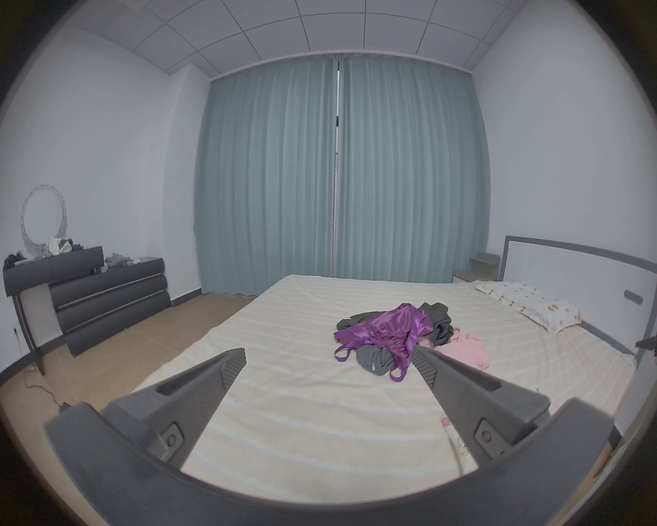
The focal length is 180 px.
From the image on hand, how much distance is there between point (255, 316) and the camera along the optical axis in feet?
2.54

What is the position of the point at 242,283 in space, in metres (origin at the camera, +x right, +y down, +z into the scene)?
(-0.970, 0.232, 1.900)

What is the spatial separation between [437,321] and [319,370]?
443mm

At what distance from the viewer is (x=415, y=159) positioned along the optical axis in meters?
1.43

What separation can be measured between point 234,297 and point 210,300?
294 mm

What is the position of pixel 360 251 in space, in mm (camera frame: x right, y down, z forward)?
(313, -108, 1663)

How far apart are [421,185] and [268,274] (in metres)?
1.76

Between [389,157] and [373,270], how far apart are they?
3.572 feet

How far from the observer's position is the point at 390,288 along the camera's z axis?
121.9 centimetres

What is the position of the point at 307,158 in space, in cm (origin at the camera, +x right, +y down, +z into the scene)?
(-18.9, -99.7, 153.5)

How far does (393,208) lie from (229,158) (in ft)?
5.93

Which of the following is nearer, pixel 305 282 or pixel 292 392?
pixel 292 392

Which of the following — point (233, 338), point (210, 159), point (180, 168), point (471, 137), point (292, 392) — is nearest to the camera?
point (292, 392)

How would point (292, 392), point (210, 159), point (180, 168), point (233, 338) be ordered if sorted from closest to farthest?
point (292, 392), point (233, 338), point (180, 168), point (210, 159)

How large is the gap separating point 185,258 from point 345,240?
5.940 ft

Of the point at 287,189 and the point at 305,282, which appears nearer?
the point at 305,282

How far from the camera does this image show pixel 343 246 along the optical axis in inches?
65.92

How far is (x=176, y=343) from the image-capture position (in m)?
1.01

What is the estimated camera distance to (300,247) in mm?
1713

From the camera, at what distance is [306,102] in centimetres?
141.5

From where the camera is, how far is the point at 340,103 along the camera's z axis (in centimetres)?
138.4

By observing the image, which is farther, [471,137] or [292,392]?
[471,137]

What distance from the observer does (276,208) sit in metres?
1.67
